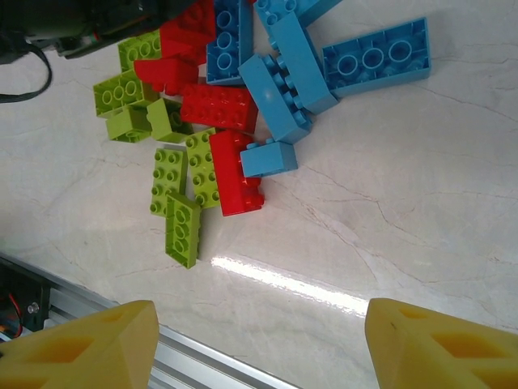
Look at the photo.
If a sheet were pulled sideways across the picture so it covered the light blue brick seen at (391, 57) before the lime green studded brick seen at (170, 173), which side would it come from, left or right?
Right
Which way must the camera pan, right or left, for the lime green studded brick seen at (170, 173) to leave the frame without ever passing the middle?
Right
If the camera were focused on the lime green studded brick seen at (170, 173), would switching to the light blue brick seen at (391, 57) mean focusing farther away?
No
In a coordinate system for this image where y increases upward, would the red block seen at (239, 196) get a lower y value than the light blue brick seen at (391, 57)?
Yes
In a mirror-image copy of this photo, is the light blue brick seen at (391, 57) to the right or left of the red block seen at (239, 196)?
Left
